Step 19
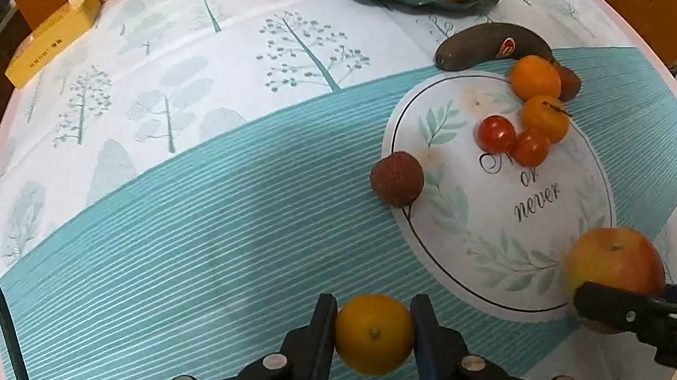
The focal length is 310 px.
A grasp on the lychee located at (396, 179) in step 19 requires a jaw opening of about 3.1 cm.
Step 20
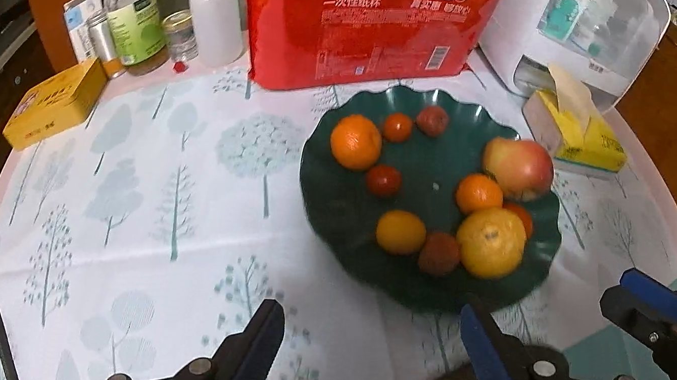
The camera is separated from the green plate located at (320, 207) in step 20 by 22.9 cm.
